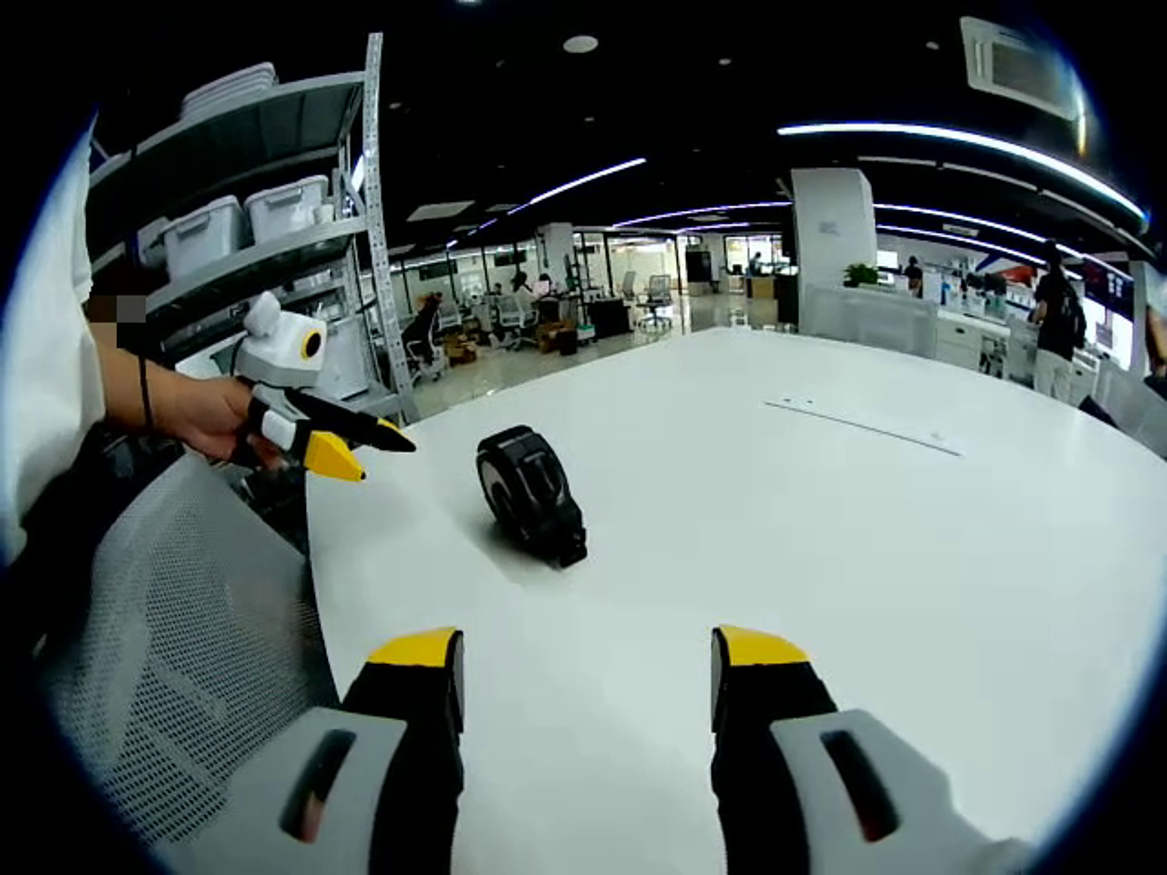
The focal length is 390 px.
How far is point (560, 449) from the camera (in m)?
0.453
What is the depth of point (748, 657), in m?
0.081
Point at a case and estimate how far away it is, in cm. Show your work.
Location: (527, 493)
Opposite edges: (503, 430), (555, 561)
Apparent span = sqrt((555 - 503)^2 + (561 - 430)^2) = 141 px
Real span: about 10.3 cm
Depth = focal length * real span / apparent span = 390 * 10.3 / 141 = 28.5 cm
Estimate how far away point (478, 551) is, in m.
0.295
